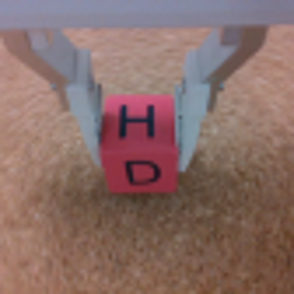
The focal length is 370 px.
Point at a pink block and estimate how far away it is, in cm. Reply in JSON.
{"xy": [138, 148], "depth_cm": 16.7}
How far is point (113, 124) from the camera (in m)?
0.175
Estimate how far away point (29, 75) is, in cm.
27.6
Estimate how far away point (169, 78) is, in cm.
25.9
